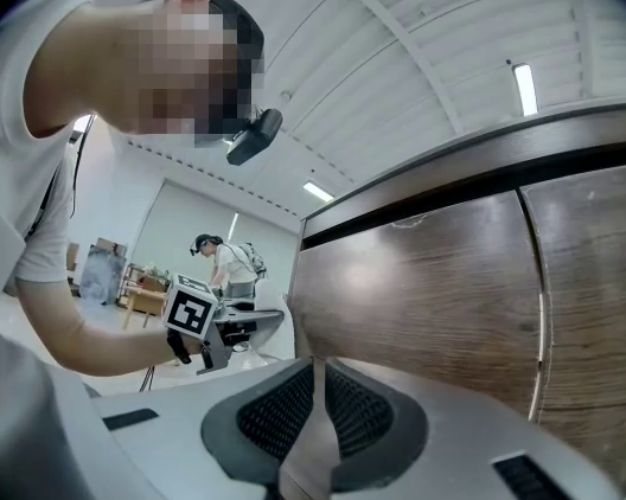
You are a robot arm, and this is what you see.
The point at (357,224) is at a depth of twenty-nine centimetres.
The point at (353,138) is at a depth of two hundred thirty-five centimetres.
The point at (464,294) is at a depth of thirteen centimetres.
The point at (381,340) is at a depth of eighteen centimetres.
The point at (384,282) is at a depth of twenty-one centimetres.
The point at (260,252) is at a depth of four hundred twenty-two centimetres.
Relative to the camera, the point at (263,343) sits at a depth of thirty centimetres.
